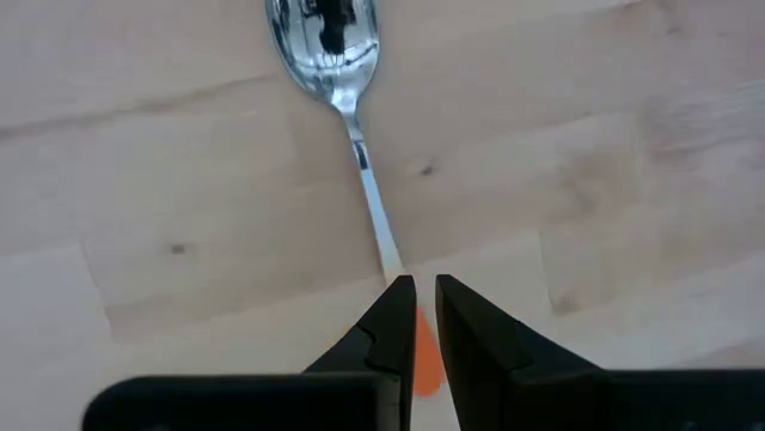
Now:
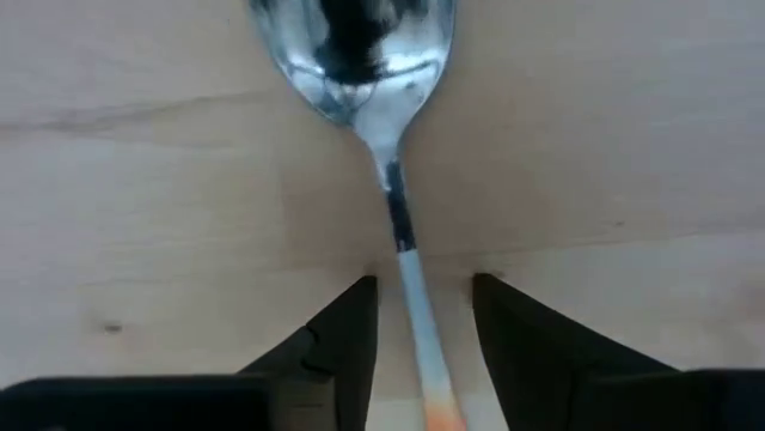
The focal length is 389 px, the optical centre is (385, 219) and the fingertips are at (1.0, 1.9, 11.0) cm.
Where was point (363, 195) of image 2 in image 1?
[337, 139]
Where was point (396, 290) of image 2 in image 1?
[360, 193]
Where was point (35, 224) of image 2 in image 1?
[124, 179]
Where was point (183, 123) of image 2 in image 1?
[220, 100]
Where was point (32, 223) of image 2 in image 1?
[123, 178]
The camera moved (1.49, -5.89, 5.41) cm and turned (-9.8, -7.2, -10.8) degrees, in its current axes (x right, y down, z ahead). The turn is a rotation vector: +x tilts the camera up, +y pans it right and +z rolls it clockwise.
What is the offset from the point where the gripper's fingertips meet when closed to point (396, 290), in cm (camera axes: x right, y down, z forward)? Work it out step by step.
Same point in image 1: (360, 193)
Lens distortion: small
With the camera's turn undone = (360, 193) rotated by (9.8, 7.2, 10.8) degrees = (421, 125)
Shift in y = 125 - 290 = -165 px
Pixels from centre = 125 - 219 = -94 px
Depth = (focal length × move down - pixels from centre × move ahead) / shift = (389 × (-5.89) - (-94) × 5.41) / (-165) = (-2291.21 - (-508.54)) / (-165) = -1782.67 / (-165) = 10.8 cm
Right of the camera = (x - centre x) × depth / focal length = (396 - 385) × 10.8 / 389 = 0.3 cm
Down from the camera = (y - centre y) × depth / focal length = (290 - 219) × 10.8 / 389 = 2.0 cm
From the fingertips = (right, down, depth) - fingertips = (0.3, 2.0, 10.8) - (1.0, 1.9, 11.0) = (-0.7, 0.1, -0.2) cm
Between the fingers? yes
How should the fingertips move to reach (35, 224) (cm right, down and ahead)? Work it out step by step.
Same point in image 1: (124, 179)
Lens distortion: small
With the camera's turn undone = (124, 179) rotated by (9.8, 7.2, 10.8) degrees = (198, 73)
Shift in x = 198 - 35 = 163 px
Pixels from centre = 198 - 385 = -187 px
Depth = (focal length × move right - pixels from centre × move ahead) / shift = (389 × 1.49 - (-187) × 5.41) / 163 = (579.61 - (-1011.67)) / 163 = 1591.28 / 163 = 9.8 cm
Right of the camera = (x - centre x) × depth / focal length = (35 - 385) × 9.8 / 389 = -8.8 cm
Down from the camera = (y - centre y) × depth / focal length = (224 - 219) × 9.8 / 389 = 0.1 cm
From the fingertips = (right, down, depth) - fingertips = (-8.8, 0.1, 9.8) - (1.0, 1.9, 11.0) = (-9.8, -1.8, -1.2) cm
Between the fingers? no
